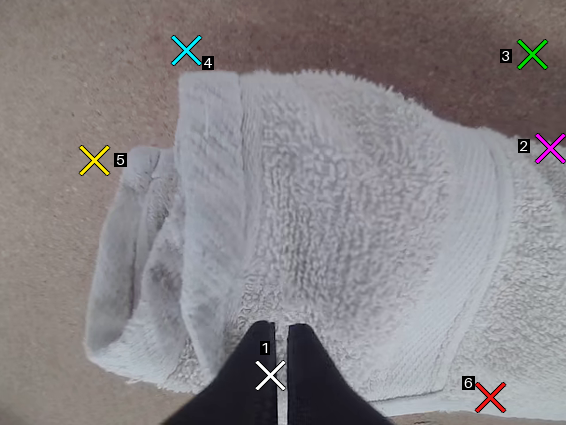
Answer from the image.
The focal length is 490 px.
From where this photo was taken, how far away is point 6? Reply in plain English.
From the look of it, point 6 is 16.8 cm from the camera.
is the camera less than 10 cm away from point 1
yes
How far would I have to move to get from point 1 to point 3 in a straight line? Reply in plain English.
The 3D distance between point 1 and point 3 comes to 14.7 cm.
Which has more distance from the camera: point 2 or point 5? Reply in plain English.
Seen from the camera, of point 5 and point 2 the further one is point 5.
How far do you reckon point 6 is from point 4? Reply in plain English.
The direct distance between point 6 and point 4 works out to 17.7 cm.
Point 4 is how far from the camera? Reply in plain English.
Point 4 sits 16.2 cm from the camera.
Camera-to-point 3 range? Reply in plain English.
The estimated depth of point 3 from the camera is 14.8 cm.
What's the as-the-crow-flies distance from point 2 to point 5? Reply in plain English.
The real-world distance between point 2 and point 5 is approximately 17.3 cm.
